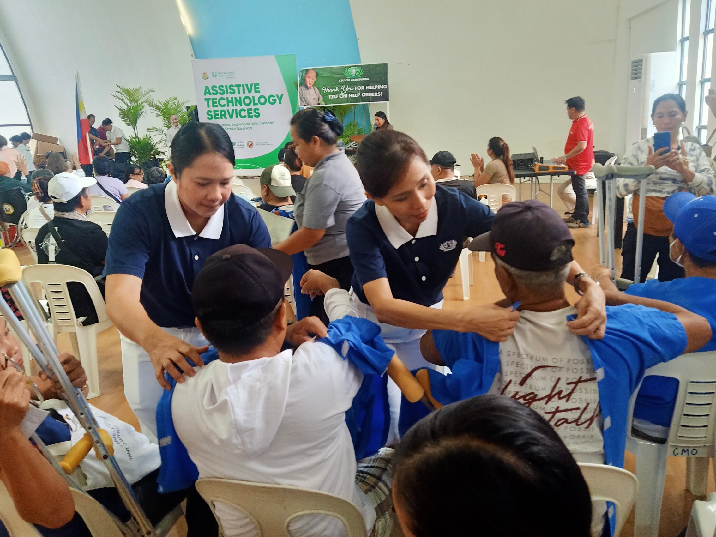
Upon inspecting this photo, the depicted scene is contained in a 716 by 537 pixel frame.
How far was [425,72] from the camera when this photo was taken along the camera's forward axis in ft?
32.2

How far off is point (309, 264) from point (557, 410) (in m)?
1.59

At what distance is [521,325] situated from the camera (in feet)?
3.72

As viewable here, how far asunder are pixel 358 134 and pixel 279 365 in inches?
364

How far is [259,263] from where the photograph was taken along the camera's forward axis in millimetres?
1065

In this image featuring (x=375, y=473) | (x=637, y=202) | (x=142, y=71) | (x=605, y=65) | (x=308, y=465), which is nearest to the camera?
(x=308, y=465)

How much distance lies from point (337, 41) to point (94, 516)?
10.4 metres

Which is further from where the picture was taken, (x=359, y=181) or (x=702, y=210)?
(x=359, y=181)

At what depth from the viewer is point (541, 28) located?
8905mm

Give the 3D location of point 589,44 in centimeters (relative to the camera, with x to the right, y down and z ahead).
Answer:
(417, -404, 876)

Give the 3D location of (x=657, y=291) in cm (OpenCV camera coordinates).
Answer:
(92, 7, 149)

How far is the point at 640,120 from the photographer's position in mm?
7790

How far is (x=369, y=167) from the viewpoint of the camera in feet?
4.66

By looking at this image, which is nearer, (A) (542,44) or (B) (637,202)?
(B) (637,202)

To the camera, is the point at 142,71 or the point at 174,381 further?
the point at 142,71

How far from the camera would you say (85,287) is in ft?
9.47

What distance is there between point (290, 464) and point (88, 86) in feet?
44.0

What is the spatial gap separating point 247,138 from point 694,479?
26.8ft

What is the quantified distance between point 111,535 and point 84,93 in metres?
13.3

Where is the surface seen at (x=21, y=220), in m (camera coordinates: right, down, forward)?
(-3.45, -0.49, 5.12)

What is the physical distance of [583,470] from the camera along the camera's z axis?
940mm

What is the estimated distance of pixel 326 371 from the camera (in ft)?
3.41

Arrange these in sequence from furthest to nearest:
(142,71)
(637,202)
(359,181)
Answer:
(142,71)
(637,202)
(359,181)
